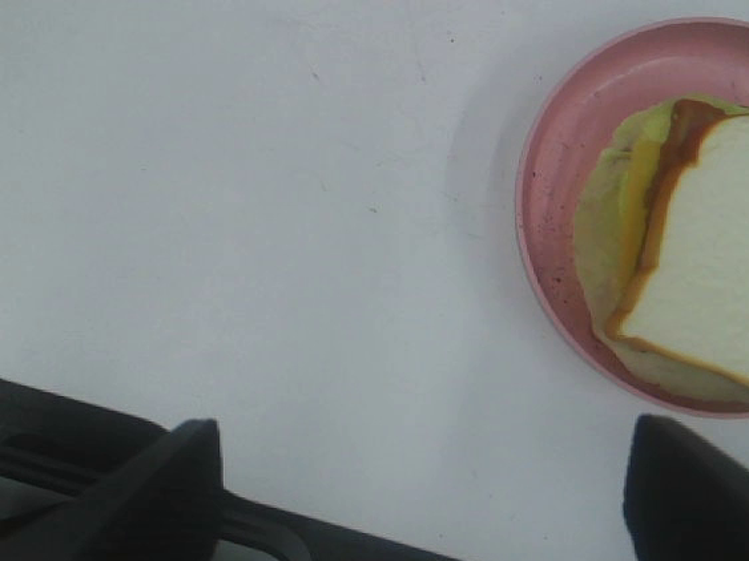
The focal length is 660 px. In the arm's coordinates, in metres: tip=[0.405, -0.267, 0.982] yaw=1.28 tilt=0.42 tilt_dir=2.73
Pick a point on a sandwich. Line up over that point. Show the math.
Sandwich: at (725, 266)
Where the gripper would land: (390, 376)
Offset right in the image ≈ 0.159 m
Offset up in the image ≈ 0.056 m
Image right, in the arm's axes = (cos(yaw), sin(yaw)) = (cos(1.28), sin(1.28)) = (0.287, 0.958)
Image up, in the arm's axes = (-sin(yaw), cos(yaw)) = (-0.958, 0.287)
Move = offset right × image right + offset up × image up = 0.159 × (0.287, 0.958) + 0.056 × (-0.958, 0.287) = (-0.008, 0.168) m
New position = tip + move = (0.405, -0.267) + (-0.008, 0.168) = (0.397, -0.099) m
Length of the move = √((-0.008)² + 0.168²) = 0.168 m
Lined up already (within 0.02 m)? 0.168 ≥ 0.02, so no
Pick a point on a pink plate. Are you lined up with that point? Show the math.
Pink plate: at (559, 148)
Where the gripper would land: (390, 376)
Offset right in the image ≈ 0.092 m
Offset up in the image ≈ 0.126 m
Image right, in the arm's axes = (cos(yaw), sin(yaw)) = (cos(1.28), sin(1.28)) = (0.287, 0.958)
Image up, in the arm's axes = (-sin(yaw), cos(yaw)) = (-0.958, 0.287)
Move = offset right × image right + offset up × image up = 0.092 × (0.287, 0.958) + 0.126 × (-0.958, 0.287) = (-0.094, 0.124) m
New position = tip + move = (0.405, -0.267) + (-0.094, 0.124) = (0.311, -0.143) m
Length of the move = √((-0.094)² + 0.124²) = 0.156 m
Lined up (within 0.02 m)? 0.156 ≥ 0.02, so no
